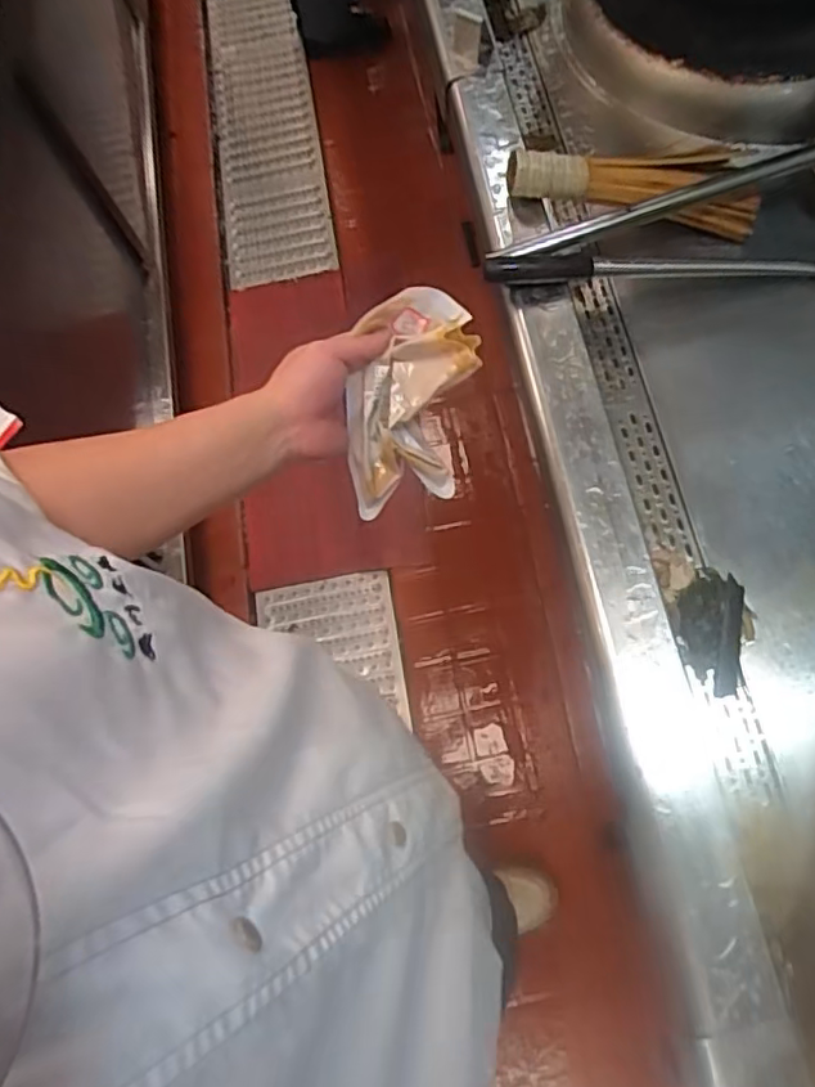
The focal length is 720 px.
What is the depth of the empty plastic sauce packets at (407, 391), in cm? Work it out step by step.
Opposite edges: (409, 288), (374, 519)
Actual size ≈ 19.1 cm
Apparent size = √((409 − 374)² + (519 − 288)²) = 234 px
Distance from the camera = focal length × actual size ÷ apparent size = 720 × 19.1 ÷ 234 = 58.8 cm
